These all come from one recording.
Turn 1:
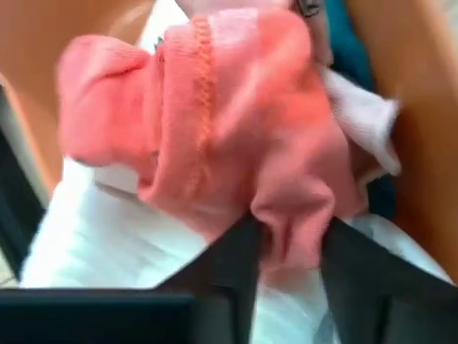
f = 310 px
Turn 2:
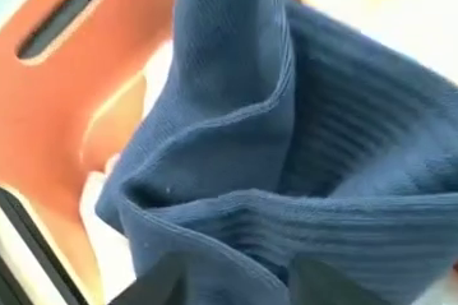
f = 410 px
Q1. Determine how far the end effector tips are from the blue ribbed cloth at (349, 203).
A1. 34 mm.

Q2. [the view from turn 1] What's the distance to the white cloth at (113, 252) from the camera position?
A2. 113 mm.

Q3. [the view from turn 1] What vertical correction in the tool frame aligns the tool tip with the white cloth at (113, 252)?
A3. 9 mm down.

